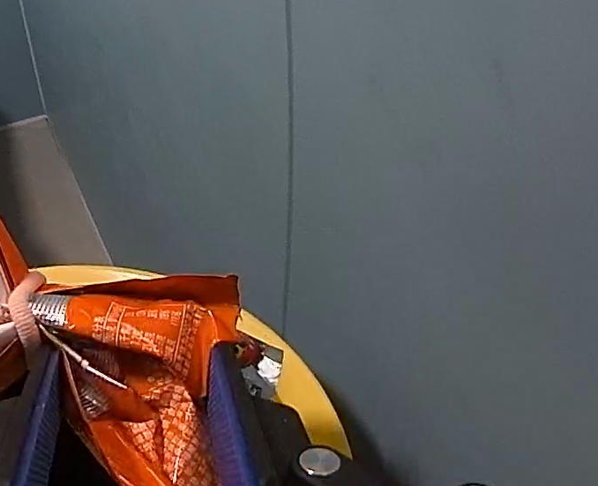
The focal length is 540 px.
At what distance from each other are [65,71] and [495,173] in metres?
0.957

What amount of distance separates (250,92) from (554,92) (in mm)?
193

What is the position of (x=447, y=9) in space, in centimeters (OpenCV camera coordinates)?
(5.1, -7.0, 15.5)

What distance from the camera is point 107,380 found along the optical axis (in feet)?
0.371

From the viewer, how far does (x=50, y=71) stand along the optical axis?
111.8cm

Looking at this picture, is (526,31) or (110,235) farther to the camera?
(110,235)

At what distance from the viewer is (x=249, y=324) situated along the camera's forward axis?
256 mm

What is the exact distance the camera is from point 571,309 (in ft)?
0.497

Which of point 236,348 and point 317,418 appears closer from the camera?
point 236,348

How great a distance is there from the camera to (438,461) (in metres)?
0.237

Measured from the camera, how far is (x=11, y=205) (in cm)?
123.3

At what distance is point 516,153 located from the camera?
6.06 inches

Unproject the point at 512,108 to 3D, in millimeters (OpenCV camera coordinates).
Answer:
(66, -37, 149)

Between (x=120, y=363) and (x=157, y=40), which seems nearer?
(x=120, y=363)

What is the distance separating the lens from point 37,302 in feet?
0.376

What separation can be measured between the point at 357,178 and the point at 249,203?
0.127 meters

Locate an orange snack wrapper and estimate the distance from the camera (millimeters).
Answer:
[137, 335], 117 millimeters

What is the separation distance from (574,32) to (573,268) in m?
0.065
